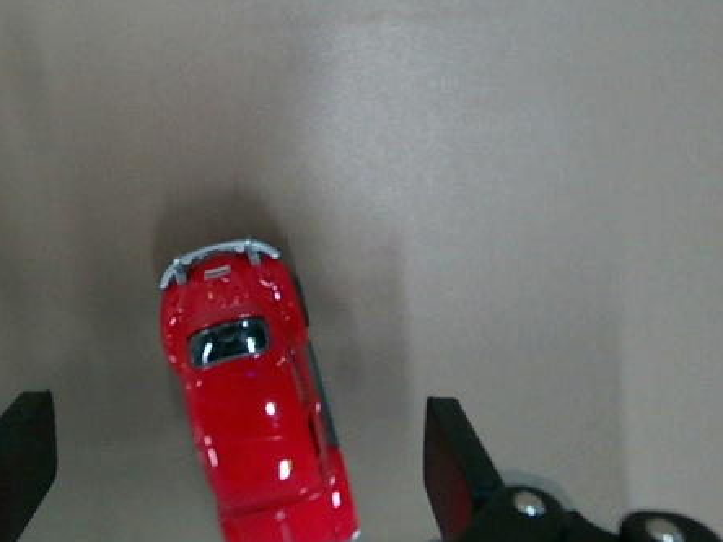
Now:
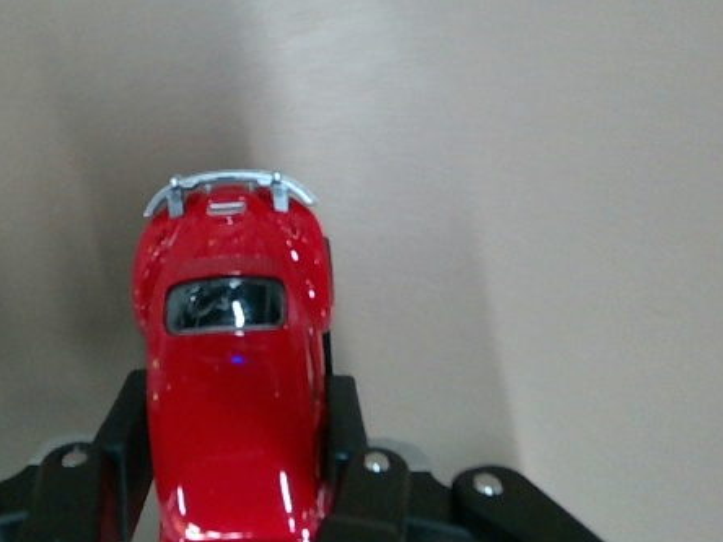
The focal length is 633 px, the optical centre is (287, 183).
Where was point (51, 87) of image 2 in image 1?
[232, 144]
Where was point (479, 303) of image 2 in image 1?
[614, 397]
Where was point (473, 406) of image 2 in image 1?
[593, 497]
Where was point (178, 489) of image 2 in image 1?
moved
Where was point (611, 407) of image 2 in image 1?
out of view
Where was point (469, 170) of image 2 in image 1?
[623, 266]
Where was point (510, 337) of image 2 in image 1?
[640, 434]
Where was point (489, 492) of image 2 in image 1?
on the gripper
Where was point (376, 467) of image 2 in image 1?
on the gripper
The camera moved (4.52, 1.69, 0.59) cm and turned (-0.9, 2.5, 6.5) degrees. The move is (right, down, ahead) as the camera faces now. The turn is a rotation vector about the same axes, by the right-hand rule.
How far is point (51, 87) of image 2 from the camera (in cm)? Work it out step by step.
In image 1: (232, 144)
Lens distortion: small
Without the rotation = (232, 144) rotated by (0.9, -2.5, -6.5) degrees = (199, 142)
Disparity in x = 199 - 51 = 148 px
Pixels from centre = 199 - 287 = -88 px
Depth = (focal length * move right - pixels from centre * move ahead) / disparity = (633 * 4.52 - (-88) * 0.59) / 148 = (2861.16 - (-51.92)) / 148 = 2913.08 / 148 = 19.7 cm
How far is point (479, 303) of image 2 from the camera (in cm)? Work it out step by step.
In image 1: (614, 397)
Lens distortion: small
Without the rotation = (614, 397) rotated by (0.9, -2.5, -6.5) degrees = (599, 346)
Disparity in x = 599 - 479 = 120 px
Pixels from centre = 599 - 287 = 312 px
Depth = (focal length * move right - pixels from centre * move ahead) / disparity = (633 * 4.52 - 312 * 0.59) / 120 = (2861.16 - 184.08) / 120 = 2677.08 / 120 = 22.3 cm
